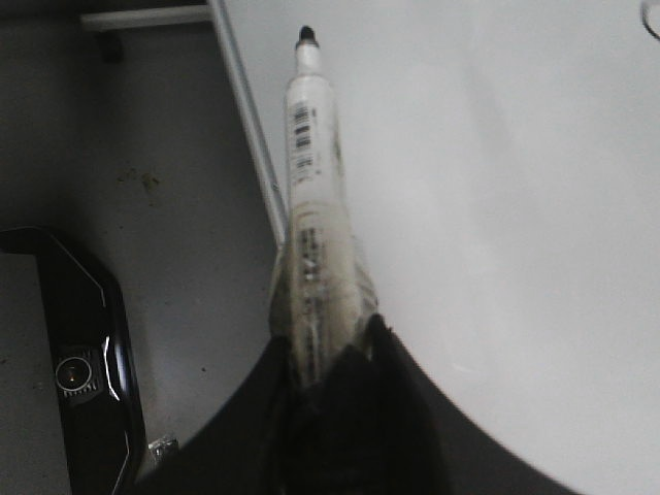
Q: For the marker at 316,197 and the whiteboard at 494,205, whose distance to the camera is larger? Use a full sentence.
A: Comparing how far the marker at 316,197 and the whiteboard at 494,205 are from the camera, the farther is the whiteboard.
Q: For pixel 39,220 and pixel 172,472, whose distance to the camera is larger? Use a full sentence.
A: Comparing how far pixel 39,220 and pixel 172,472 are from the camera, the farther is pixel 39,220.
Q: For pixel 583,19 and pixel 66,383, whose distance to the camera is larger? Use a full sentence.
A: Comparing how far pixel 583,19 and pixel 66,383 are from the camera, the farther is pixel 66,383.
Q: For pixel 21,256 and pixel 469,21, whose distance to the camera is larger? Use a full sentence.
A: Comparing how far pixel 21,256 and pixel 469,21 are from the camera, the farther is pixel 21,256.
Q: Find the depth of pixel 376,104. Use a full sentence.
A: Pixel 376,104 lies at roughly 0.318 meters from the camera.
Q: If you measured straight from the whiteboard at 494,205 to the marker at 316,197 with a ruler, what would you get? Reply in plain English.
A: Straight-line distance, the whiteboard at 494,205 to the marker at 316,197: 0.165 meters.
